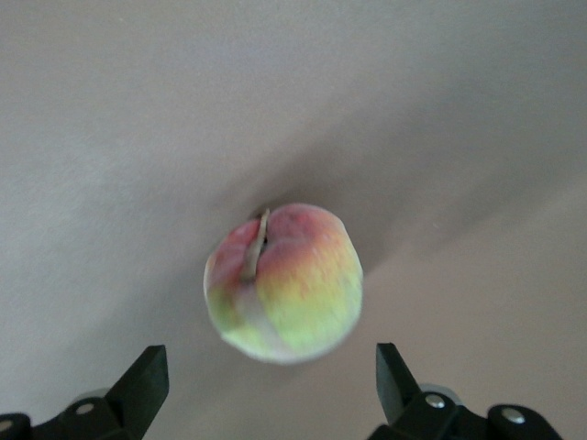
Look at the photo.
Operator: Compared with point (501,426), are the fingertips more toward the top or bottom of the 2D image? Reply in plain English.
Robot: The fingertips are closer to the top edge than point (501,426).
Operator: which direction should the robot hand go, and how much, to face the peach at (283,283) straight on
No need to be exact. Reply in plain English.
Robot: Translate 1 cm right and 4 cm up.
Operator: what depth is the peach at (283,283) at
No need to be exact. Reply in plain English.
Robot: Around 15 cm.
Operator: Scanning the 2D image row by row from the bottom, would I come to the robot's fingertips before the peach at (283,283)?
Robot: Yes.
